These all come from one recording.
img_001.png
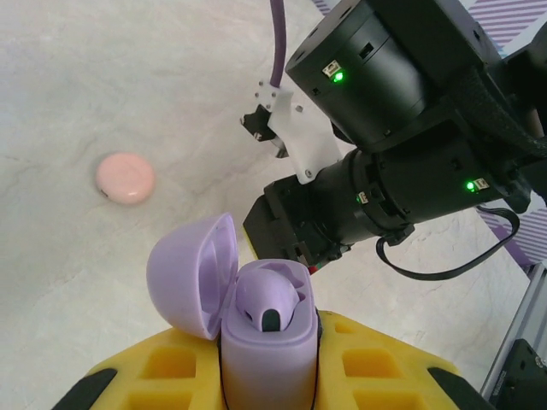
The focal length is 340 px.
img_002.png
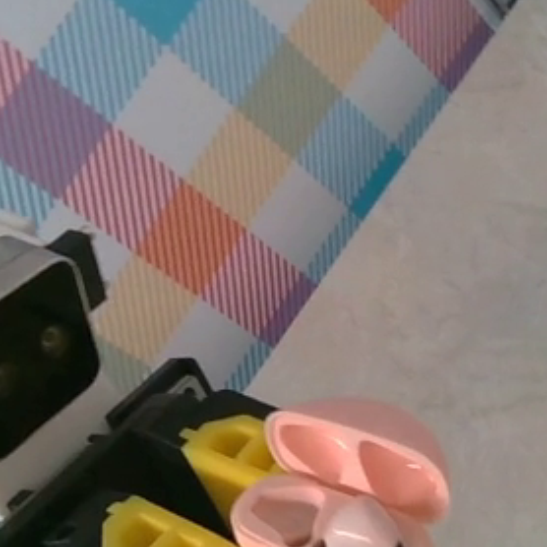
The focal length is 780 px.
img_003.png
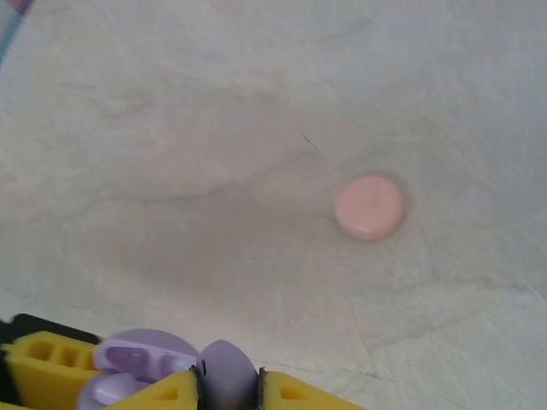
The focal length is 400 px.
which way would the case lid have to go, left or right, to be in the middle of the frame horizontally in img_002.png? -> left
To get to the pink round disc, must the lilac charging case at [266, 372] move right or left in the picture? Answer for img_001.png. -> left
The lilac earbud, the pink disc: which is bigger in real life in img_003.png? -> the pink disc
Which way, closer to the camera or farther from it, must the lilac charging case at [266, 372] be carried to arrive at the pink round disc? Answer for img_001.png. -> farther
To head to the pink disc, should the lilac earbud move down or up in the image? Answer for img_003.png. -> up
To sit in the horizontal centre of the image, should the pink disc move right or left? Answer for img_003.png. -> left
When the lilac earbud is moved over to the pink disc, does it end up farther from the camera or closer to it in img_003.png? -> farther
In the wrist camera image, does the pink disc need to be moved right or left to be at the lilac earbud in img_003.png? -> left
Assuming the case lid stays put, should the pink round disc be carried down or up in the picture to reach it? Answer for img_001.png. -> down
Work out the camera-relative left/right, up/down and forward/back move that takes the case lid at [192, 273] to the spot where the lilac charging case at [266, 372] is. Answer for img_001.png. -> right by 1.4 centimeters; down by 1.8 centimeters; back by 0.3 centimeters
